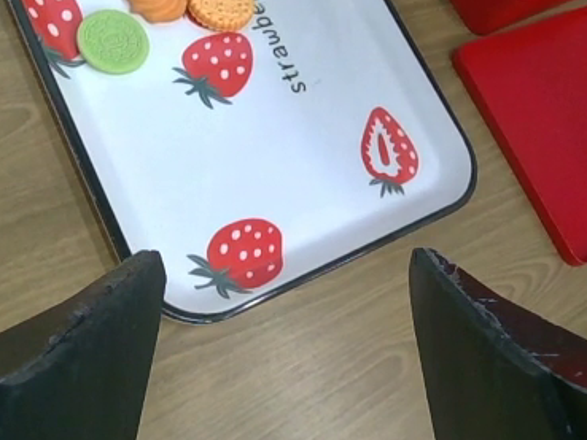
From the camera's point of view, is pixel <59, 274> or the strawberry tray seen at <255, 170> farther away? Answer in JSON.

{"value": "strawberry tray seen at <255, 170>"}

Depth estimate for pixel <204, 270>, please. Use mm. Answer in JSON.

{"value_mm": 372}

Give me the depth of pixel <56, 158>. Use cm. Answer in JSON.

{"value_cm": 36.4}

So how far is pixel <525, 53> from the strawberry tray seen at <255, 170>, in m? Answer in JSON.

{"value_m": 0.286}

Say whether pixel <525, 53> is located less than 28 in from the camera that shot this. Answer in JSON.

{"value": true}

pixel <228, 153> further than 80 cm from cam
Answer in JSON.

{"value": false}

